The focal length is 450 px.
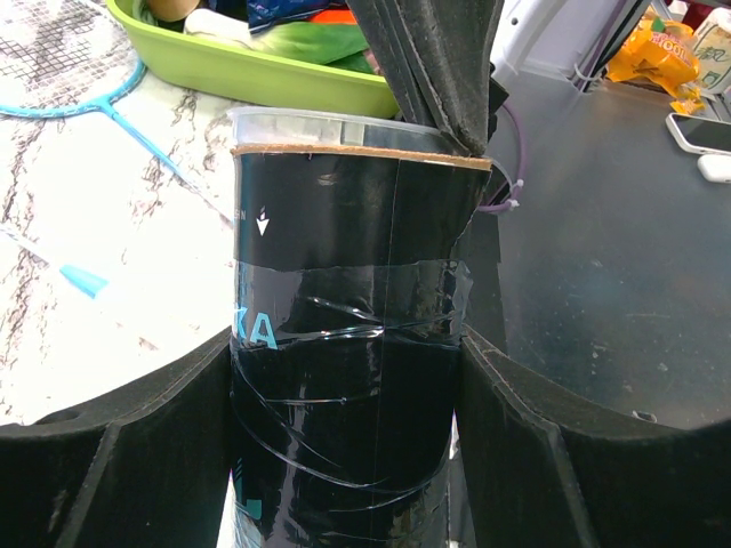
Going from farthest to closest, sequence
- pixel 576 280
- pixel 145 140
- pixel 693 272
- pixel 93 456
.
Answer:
1. pixel 693 272
2. pixel 576 280
3. pixel 145 140
4. pixel 93 456

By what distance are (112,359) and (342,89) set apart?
1.126ft

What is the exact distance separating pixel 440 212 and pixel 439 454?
0.210 ft

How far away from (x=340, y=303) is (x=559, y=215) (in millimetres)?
504

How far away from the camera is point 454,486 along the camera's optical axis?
1.145ft

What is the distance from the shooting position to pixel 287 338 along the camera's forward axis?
102mm

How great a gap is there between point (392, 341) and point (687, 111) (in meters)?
0.857

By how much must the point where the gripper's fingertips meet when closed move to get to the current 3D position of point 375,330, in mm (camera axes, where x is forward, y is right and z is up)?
(-50, 8, 7)

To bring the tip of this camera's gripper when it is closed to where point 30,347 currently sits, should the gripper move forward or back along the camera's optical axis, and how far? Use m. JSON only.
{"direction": "forward", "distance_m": 0.187}

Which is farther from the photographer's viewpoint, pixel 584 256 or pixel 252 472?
pixel 584 256

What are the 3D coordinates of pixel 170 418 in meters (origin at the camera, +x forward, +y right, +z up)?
(0.086, -0.038, -0.027)

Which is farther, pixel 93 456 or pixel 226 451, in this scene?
pixel 226 451

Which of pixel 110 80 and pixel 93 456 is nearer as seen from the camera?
pixel 93 456

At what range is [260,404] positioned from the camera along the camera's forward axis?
10.8cm

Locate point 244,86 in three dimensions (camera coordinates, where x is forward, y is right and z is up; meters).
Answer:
(0.490, -0.136, 0.213)

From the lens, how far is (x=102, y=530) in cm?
6.7

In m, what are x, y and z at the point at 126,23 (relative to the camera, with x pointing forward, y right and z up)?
(0.435, -0.238, 0.252)

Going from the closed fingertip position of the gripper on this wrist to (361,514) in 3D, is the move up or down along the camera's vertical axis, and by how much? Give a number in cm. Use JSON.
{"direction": "down", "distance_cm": 3.7}

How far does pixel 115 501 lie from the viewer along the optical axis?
0.221ft

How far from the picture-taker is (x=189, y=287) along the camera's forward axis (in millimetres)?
389

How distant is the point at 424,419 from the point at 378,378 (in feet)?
0.061

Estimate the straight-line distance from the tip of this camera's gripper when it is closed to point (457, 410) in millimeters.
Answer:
42

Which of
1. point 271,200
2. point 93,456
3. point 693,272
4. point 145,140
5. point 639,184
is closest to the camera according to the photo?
point 93,456

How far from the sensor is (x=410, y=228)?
98 millimetres

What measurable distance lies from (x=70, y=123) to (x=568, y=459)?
547mm

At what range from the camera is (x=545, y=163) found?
58.1 cm

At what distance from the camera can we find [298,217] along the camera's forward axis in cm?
9.6
